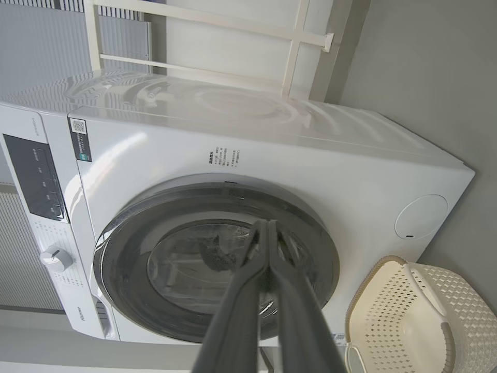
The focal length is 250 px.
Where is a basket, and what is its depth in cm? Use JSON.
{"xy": [423, 324], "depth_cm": 54.8}
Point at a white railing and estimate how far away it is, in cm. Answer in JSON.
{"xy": [294, 34], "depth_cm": 95.5}
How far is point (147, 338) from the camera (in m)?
0.613
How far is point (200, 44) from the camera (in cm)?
99.5
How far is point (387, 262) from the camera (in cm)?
49.0
